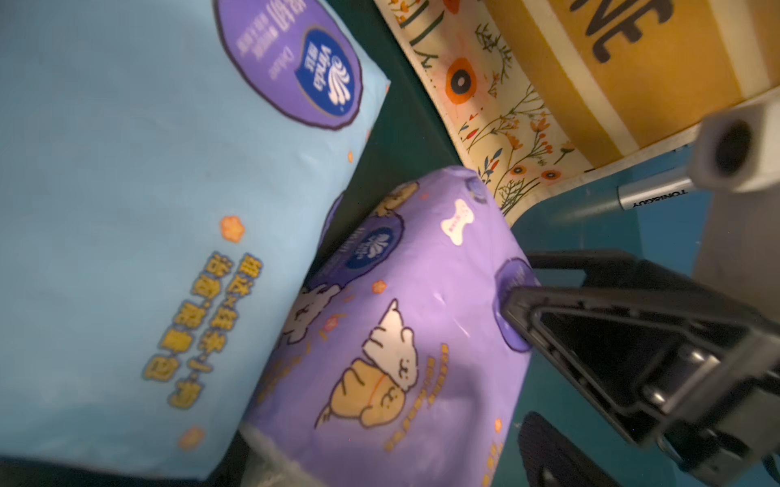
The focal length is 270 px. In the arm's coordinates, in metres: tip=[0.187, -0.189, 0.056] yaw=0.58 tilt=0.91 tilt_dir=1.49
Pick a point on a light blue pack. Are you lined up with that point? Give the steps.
Light blue pack: pixel (188, 119)
Going straight down, the gripper lands at: (387, 407)
Gap right in the image ≈ -0.065 m
Gap up in the image ≈ 0.069 m
Image right, in the arm's axes = (cos(yaw), sin(yaw)) = (cos(0.58), sin(0.58)) = (0.836, 0.548)
Image up, in the arm's axes = (-sin(yaw), cos(yaw)) = (-0.548, 0.836)
Move = gap right × image right + gap up × image up = -0.065 × (0.836, 0.548) + 0.069 × (-0.548, 0.836) = (-0.092, 0.022) m
Target = tip + move = (0.187, -0.189) + (-0.092, 0.022) = (0.095, -0.167) m
Distance to move = √((-0.092)² + 0.022²) = 0.095 m
Lined up (within 0.02 m)? 0.095 ≥ 0.02, so no
